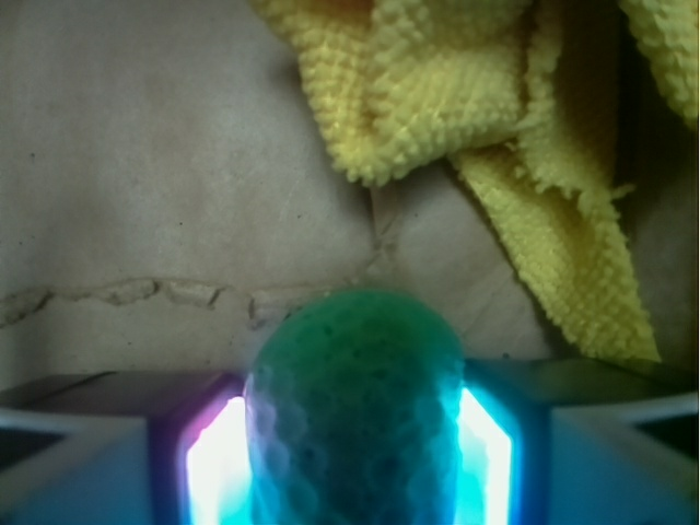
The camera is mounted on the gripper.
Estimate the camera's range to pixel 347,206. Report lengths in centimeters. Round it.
6
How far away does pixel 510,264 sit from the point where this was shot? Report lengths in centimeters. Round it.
7
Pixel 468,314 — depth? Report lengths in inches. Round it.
3
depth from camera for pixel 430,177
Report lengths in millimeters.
64
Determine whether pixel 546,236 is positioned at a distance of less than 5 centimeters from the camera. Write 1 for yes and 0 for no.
0
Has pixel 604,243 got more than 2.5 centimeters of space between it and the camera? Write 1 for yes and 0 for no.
1
